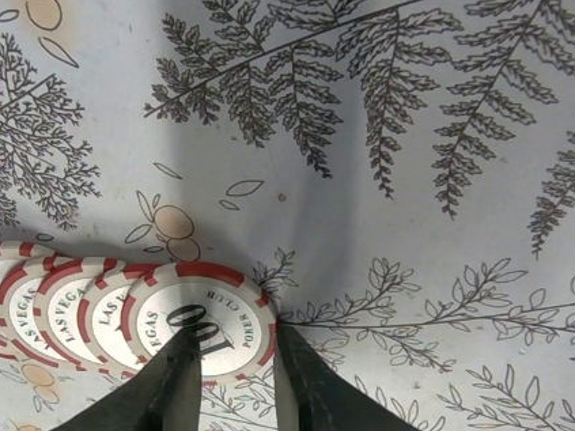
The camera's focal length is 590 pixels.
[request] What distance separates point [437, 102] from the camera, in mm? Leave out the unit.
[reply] 108
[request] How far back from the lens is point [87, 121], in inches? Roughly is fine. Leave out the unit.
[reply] 5
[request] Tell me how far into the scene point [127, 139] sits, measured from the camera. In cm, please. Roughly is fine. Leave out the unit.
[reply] 13
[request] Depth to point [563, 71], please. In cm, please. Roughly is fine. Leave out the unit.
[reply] 10
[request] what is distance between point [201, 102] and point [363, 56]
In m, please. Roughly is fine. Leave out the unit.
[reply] 0.03
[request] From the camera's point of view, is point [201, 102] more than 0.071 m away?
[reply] Yes
